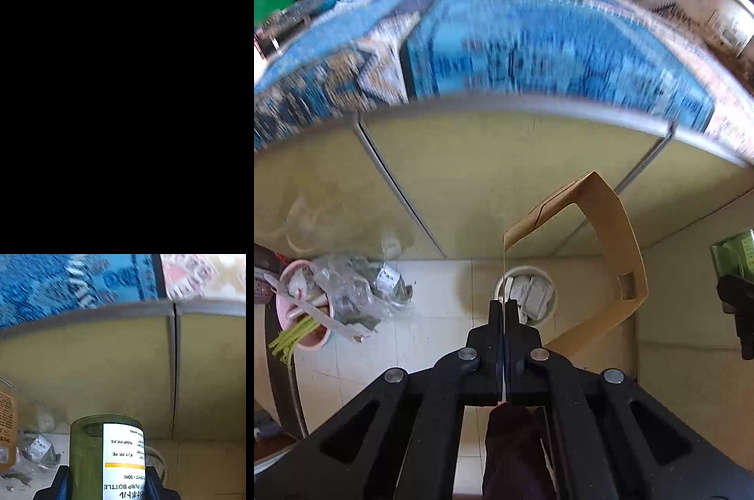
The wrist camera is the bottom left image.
Of the dark green pump bottle at pixel (88, 468) and the point at (134, 284), the one farther from the camera is the point at (134, 284).
The camera is separated from the point at (196, 444) by 73.4 centimetres.
The camera sees the point at (88, 459) at a depth of 9.5 centimetres.
The estimated depth of the point at (188, 284) from the camera is 14.5 centimetres.
The camera sees the point at (124, 384) at a depth of 36.6 centimetres.
Measured point to point, the point at (124, 384) and the dark green pump bottle at pixel (88, 468) are 27.6 centimetres apart.
